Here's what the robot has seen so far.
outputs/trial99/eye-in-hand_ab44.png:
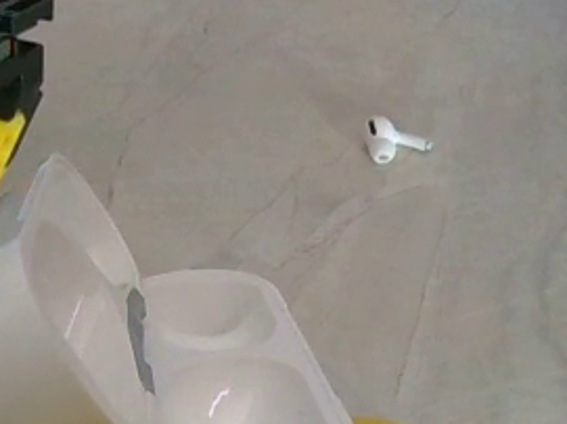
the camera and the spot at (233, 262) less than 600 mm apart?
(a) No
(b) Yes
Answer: (b)
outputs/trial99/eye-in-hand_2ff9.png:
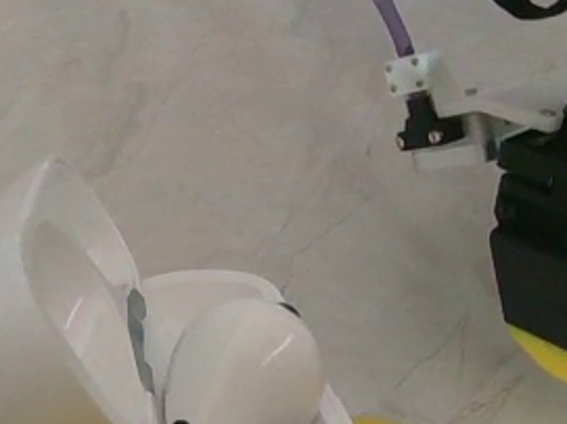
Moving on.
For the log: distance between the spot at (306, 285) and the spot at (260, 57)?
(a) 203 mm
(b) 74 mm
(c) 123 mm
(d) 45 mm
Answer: (a)
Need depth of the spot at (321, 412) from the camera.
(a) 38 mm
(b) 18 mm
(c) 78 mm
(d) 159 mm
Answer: (c)
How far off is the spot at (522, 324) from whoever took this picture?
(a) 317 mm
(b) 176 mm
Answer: (a)
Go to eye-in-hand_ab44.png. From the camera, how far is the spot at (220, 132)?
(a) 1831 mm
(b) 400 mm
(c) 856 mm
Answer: (b)
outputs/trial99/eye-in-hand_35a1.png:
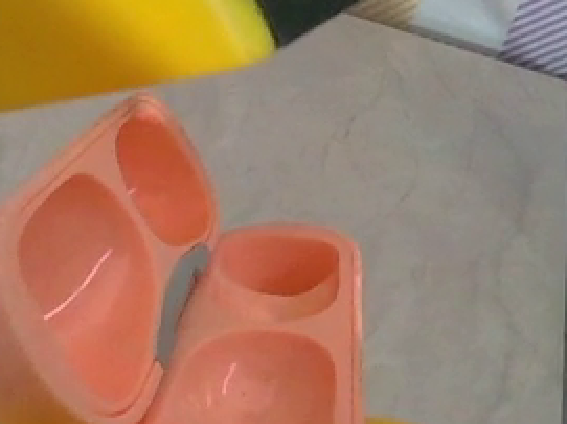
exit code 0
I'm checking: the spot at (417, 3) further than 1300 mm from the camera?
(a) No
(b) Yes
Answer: (a)
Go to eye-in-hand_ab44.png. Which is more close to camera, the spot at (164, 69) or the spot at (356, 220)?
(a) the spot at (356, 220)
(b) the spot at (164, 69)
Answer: (a)
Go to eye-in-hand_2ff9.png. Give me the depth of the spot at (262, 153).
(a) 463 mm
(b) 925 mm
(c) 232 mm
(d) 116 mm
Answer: (a)
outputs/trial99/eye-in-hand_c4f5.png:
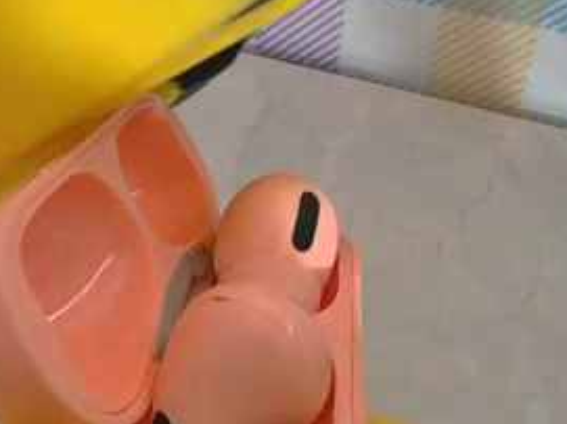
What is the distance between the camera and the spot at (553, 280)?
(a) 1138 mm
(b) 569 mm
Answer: (b)
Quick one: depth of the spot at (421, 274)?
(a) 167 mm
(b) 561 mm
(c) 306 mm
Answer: (b)
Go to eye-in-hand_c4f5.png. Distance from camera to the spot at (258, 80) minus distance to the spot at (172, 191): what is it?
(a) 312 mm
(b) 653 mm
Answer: (b)
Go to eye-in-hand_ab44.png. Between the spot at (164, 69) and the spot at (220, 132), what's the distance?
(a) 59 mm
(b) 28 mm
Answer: (a)
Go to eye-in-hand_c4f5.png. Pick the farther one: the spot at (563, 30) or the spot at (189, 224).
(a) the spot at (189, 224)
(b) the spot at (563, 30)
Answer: (b)
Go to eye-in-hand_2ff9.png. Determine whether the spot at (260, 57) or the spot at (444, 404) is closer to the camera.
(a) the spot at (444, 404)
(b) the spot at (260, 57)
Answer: (a)
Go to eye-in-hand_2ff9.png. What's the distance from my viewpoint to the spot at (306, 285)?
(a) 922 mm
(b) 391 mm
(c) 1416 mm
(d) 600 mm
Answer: (b)
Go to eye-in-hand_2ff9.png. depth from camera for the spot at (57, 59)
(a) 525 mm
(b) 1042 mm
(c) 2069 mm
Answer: (a)
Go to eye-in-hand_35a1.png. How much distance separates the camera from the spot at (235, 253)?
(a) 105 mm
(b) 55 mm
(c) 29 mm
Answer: (a)
